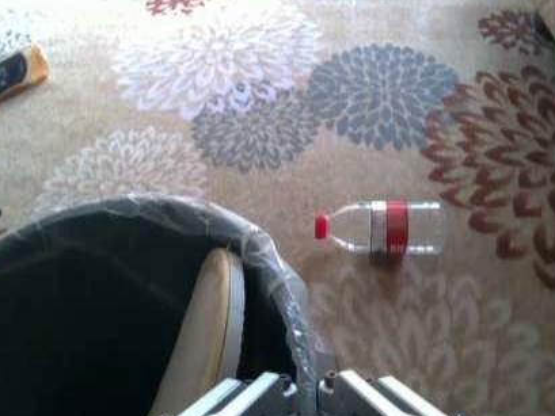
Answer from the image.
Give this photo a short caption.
Plastic bottle beside a lined bin
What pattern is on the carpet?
Large multicolored flowers
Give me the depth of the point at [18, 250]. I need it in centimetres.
roughly 24.2 cm
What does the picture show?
A clear plastic bottle with a red cap lies on a floral carpet beside a dark, plastic-lined bin, with gripper jaws at the bottom edge.
